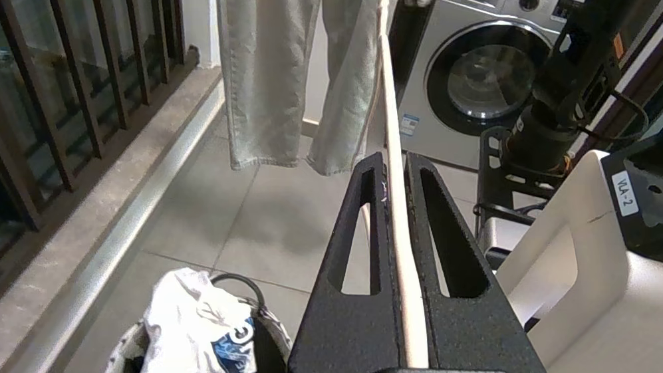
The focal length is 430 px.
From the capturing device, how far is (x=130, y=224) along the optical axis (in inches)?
51.27

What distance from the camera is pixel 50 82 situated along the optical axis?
0.96 meters

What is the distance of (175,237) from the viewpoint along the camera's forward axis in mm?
1424

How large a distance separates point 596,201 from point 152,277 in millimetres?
1273

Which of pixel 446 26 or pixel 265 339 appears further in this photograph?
pixel 446 26

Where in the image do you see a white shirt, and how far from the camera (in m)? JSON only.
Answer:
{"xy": [195, 340], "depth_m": 0.888}

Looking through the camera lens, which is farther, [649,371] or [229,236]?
[229,236]

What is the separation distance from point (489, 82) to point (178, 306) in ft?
4.34

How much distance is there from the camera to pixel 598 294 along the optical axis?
27.8 cm

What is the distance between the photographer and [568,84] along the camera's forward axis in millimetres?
528

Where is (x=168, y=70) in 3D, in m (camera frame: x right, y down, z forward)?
(-0.541, -0.387, 1.466)

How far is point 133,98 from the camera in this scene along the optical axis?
130.9 centimetres

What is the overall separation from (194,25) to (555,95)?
1307 mm

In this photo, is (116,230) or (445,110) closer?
(116,230)

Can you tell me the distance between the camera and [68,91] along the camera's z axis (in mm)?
1033

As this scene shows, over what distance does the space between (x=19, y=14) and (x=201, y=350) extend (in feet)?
2.39

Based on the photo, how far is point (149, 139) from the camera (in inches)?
52.69

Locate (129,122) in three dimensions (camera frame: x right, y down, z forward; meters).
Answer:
(-0.585, -0.187, 1.283)
